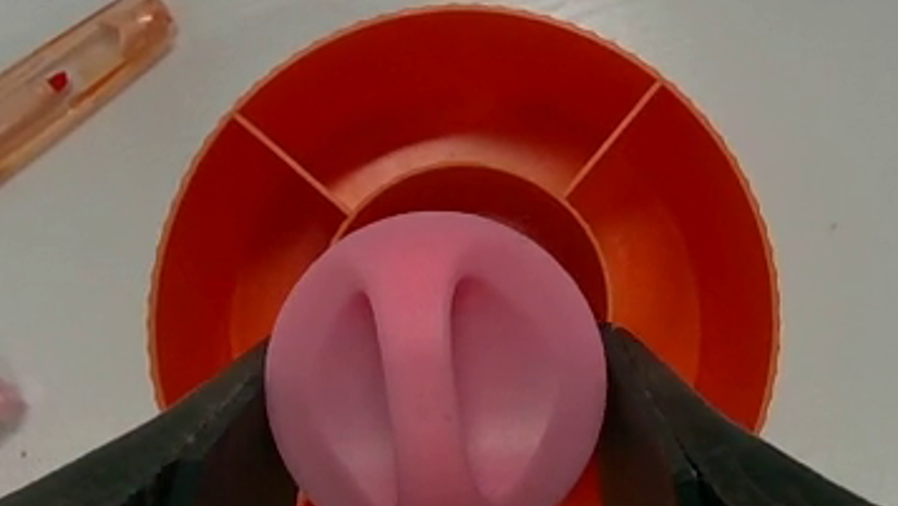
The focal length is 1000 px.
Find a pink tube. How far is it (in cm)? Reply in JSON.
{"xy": [441, 348], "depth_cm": 11.9}
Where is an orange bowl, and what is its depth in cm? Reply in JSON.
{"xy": [710, 255], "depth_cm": 25.8}
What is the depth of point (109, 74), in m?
0.324
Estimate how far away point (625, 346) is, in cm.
13.6
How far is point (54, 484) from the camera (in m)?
0.091
